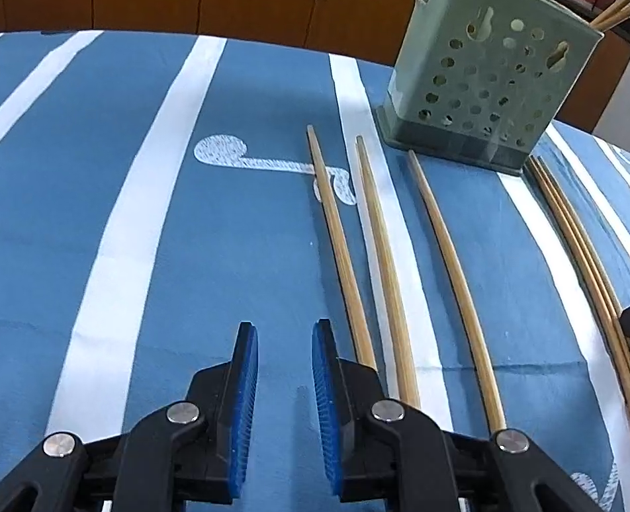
Of the spot at (150, 134) and the spot at (452, 0), the shallower in depth is the spot at (452, 0).
Measured from the camera, the spot at (377, 391) is nine centimetres away.
Measured from the camera, the spot at (16, 90) is twenty-four centimetres away.
For the spot at (131, 231) versus the spot at (490, 507), the deeper object is the spot at (131, 231).
Seen from the camera, the spot at (298, 254) lies at a depth of twenty centimetres.
